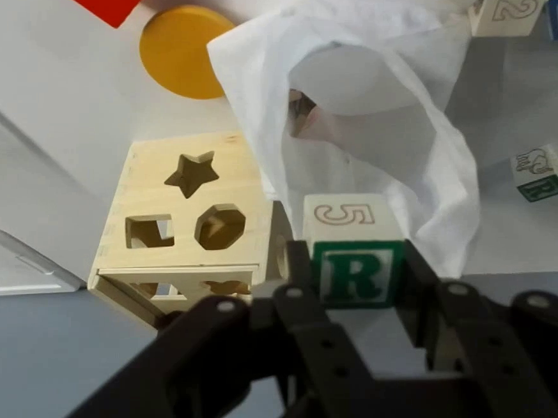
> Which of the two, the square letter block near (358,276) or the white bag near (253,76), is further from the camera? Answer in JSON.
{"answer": "white bag"}
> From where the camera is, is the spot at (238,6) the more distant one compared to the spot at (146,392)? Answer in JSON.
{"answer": true}
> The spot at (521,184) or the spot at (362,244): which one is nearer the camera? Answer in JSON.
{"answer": "spot at (362,244)"}
